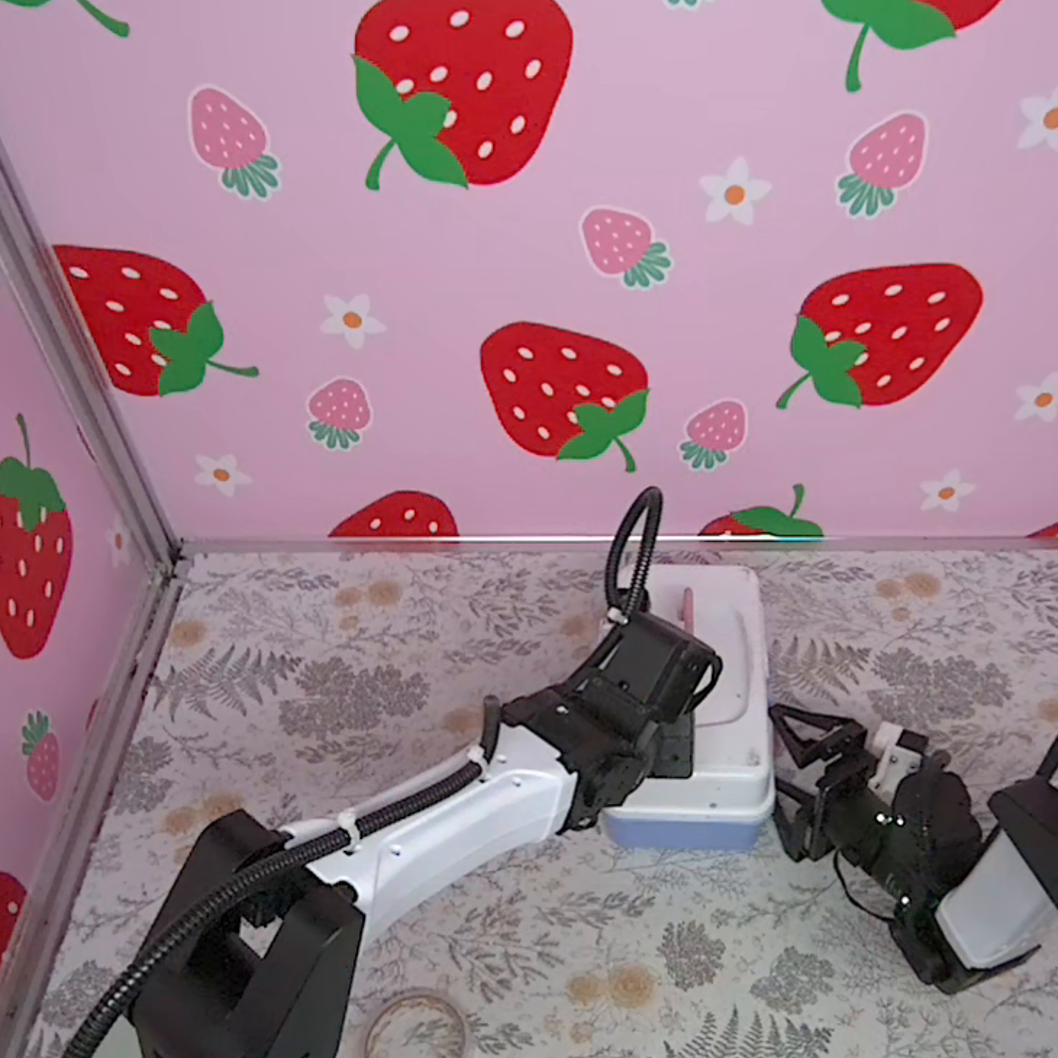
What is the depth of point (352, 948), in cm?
48.5
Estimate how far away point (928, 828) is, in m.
0.785
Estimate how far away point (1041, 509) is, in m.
1.254
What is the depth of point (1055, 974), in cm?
91.2
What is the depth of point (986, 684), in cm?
111.6
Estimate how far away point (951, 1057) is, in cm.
87.1
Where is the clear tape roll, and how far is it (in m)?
(412, 1041), 0.882 m
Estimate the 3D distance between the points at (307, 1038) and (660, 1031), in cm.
45.3
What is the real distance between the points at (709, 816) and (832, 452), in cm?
48.4
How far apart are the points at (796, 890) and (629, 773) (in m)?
0.356
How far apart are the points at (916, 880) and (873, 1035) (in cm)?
14.4
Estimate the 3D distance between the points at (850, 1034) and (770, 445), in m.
0.622
